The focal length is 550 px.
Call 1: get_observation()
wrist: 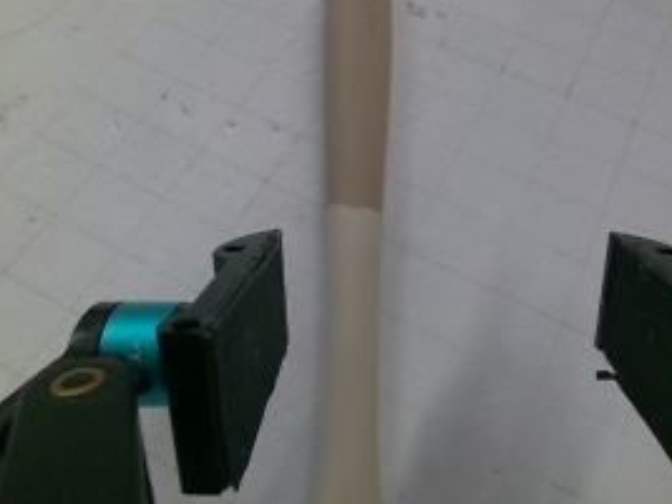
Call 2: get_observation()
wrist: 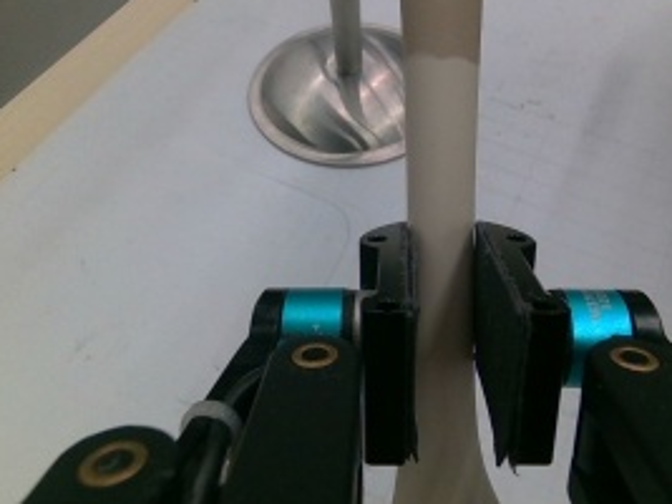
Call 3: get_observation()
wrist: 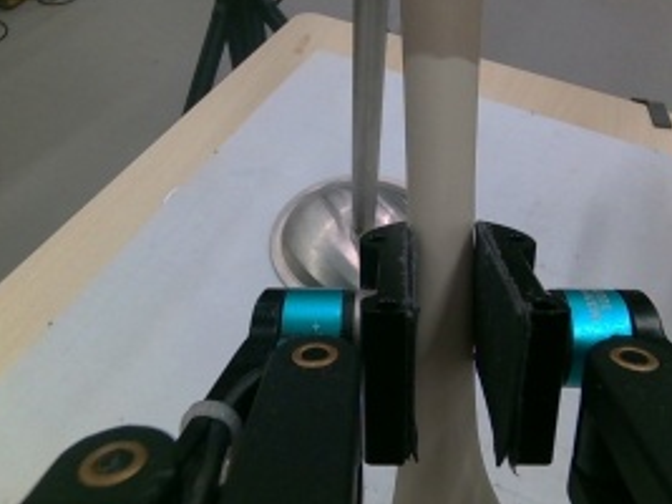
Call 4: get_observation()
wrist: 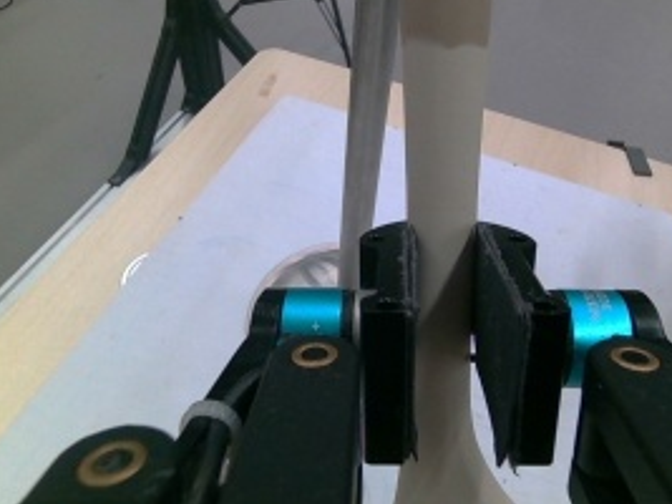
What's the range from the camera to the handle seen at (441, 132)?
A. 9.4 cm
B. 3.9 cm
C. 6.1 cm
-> A
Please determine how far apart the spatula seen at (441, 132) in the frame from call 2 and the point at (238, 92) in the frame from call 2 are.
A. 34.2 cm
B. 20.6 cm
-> A
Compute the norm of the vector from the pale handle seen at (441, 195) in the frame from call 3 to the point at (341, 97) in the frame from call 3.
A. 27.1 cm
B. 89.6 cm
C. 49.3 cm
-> C
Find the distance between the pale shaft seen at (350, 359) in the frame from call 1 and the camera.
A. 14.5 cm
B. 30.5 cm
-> A
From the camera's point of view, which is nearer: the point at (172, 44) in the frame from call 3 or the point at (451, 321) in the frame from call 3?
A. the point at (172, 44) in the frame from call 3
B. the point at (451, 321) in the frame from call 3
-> B
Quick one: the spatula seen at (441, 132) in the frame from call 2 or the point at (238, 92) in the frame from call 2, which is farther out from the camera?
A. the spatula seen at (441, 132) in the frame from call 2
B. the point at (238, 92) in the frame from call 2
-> B
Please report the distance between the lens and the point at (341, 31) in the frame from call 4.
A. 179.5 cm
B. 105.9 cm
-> A
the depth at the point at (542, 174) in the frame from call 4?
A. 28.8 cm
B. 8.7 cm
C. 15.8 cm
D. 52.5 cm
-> D
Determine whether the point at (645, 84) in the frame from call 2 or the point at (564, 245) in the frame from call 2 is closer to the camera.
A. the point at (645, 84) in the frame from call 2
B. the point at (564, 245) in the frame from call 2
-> B
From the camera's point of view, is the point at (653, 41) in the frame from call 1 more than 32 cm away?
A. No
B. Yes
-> A
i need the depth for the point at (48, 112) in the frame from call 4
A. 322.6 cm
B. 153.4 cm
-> B
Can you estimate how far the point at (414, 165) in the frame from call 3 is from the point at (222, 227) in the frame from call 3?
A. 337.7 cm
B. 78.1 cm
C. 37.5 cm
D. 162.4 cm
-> C
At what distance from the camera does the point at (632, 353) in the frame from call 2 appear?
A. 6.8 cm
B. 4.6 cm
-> A
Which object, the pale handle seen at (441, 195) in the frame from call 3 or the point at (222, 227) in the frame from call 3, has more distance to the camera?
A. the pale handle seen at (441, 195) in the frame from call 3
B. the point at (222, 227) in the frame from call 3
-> B
